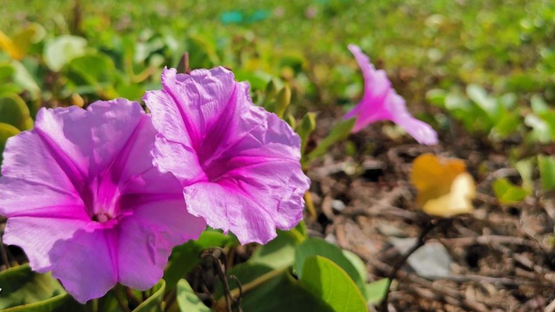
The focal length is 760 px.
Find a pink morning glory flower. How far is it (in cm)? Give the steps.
Pixel: (92, 198)
Edges: (35, 121), (158, 278)
Size in the image = √((158 - 35)² + (278 - 121)²) = 199 px
Physical size ≈ 6.1 cm
Depth = focal length × physical size / size in the image = 760 × 6.1 / 199 = 23.3 cm
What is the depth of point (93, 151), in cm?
23.7
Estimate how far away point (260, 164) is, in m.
0.240
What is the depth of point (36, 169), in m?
0.230
